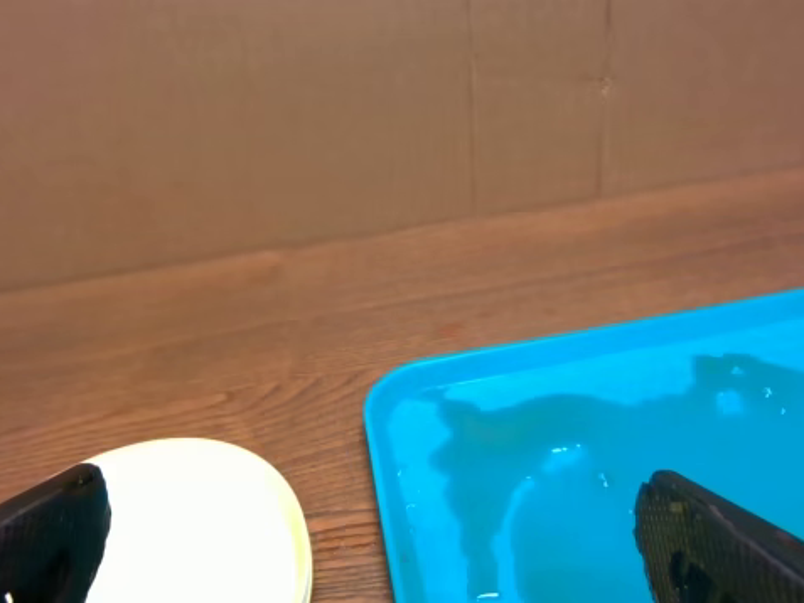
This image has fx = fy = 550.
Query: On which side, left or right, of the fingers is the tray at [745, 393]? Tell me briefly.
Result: Easy: right.
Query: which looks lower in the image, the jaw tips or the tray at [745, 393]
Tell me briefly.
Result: In the image, the jaw tips appear lower than the tray at [745, 393].
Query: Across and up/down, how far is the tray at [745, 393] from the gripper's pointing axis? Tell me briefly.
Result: You'd move 0.224 m right and 0.122 m down.
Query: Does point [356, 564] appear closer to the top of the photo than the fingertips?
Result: No.
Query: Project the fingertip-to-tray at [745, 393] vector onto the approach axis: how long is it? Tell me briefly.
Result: Approx. 0.200 m.
